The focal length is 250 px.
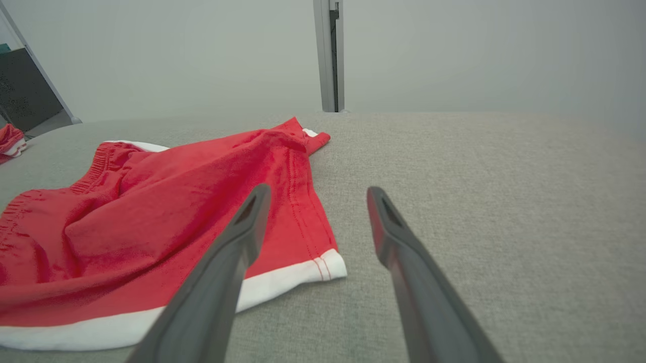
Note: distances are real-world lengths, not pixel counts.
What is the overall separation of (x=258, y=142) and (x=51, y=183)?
0.296 m

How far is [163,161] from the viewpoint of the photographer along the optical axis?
233mm

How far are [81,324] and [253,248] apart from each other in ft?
0.531

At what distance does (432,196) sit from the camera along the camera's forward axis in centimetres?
21.8

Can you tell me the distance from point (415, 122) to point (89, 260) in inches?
14.85

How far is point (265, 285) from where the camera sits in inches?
6.26

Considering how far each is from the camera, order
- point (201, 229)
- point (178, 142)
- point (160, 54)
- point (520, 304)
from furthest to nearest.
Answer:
point (160, 54) > point (178, 142) > point (201, 229) > point (520, 304)

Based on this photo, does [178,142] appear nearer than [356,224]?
No

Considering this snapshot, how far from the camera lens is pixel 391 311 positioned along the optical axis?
148 millimetres

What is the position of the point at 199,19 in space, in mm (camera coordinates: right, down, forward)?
(-312, -405, 618)

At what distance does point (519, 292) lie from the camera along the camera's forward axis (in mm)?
149

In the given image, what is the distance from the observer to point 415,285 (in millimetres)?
68

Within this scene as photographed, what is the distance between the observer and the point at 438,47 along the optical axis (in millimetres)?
564

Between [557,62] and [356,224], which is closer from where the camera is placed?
[356,224]

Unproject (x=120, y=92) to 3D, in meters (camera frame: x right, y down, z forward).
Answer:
(-0.662, -0.285, 0.795)

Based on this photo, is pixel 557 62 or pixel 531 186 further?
pixel 557 62

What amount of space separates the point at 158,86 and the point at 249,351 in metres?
0.864

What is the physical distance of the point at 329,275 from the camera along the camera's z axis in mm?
162

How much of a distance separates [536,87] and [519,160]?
0.484 meters

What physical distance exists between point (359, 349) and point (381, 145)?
21.2 centimetres

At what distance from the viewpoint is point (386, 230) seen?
0.083m

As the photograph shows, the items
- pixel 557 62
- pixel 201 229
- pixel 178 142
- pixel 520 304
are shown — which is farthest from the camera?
pixel 557 62

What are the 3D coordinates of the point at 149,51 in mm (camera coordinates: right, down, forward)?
(-493, -365, 691)
